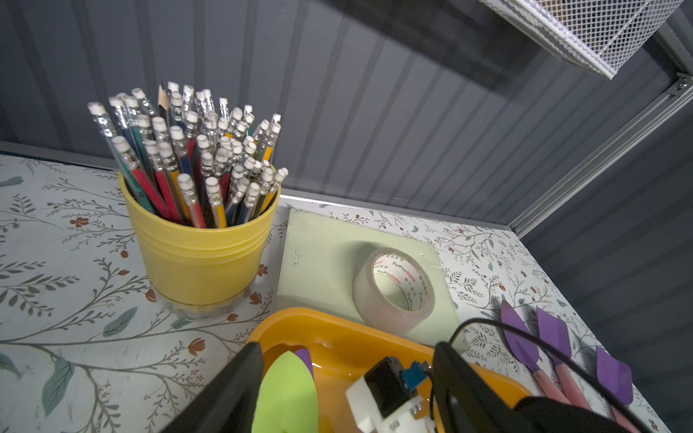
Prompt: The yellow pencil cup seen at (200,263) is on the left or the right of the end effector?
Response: Left

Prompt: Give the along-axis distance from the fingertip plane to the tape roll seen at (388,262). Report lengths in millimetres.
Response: 214mm

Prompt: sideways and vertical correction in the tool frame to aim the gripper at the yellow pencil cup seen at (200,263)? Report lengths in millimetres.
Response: 114mm left, 30mm down

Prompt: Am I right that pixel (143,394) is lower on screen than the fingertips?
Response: Yes

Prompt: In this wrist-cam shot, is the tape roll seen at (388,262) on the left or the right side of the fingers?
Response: Right

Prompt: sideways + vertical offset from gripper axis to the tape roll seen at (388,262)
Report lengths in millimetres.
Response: 60mm right, 121mm down

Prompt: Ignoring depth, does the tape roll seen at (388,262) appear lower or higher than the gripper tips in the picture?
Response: Higher

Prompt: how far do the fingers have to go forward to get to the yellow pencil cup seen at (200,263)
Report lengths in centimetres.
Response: 9.3cm

